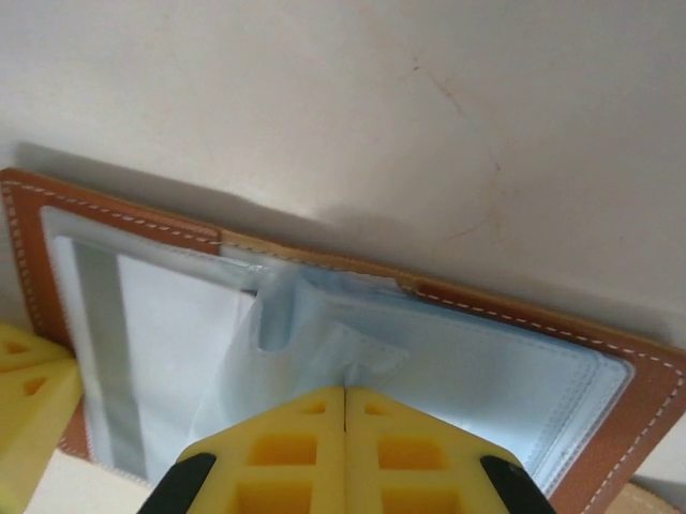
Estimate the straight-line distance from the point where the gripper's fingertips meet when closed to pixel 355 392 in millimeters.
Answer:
10

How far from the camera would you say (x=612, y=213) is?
0.259ft

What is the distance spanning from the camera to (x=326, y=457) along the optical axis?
0.063 meters

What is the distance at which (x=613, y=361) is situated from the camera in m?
0.082

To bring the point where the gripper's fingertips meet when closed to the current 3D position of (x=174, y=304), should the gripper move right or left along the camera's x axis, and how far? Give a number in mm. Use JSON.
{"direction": "left", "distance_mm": 41}

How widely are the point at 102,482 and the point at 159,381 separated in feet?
0.254

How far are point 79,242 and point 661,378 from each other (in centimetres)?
12.9

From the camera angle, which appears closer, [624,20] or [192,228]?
[624,20]

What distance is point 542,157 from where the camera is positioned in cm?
7.8

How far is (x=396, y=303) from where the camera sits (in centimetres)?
8.5

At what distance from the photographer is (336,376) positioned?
0.091m

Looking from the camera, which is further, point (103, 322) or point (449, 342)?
point (103, 322)

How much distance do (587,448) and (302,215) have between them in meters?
0.082

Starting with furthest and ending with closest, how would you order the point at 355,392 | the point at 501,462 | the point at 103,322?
1. the point at 103,322
2. the point at 355,392
3. the point at 501,462

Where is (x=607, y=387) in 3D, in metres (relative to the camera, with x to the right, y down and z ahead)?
(0.054, 0.027, 0.085)

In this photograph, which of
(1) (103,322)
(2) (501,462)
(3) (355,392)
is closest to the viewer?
(2) (501,462)

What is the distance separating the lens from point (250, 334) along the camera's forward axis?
3.59 inches

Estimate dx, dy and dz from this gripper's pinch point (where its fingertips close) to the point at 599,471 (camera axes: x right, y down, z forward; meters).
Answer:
(0.058, 0.016, 0.001)

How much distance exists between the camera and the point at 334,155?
8.6 centimetres

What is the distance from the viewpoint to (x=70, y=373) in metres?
0.115

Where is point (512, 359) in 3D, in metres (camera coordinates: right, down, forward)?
(0.035, 0.021, 0.086)

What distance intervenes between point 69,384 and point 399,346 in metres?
0.092

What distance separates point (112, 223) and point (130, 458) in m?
0.084

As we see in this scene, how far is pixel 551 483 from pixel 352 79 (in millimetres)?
102

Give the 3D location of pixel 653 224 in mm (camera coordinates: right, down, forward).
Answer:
(59, -6, 78)

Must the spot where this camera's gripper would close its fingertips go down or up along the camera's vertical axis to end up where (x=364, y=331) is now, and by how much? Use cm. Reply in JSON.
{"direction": "up", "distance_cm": 1.8}
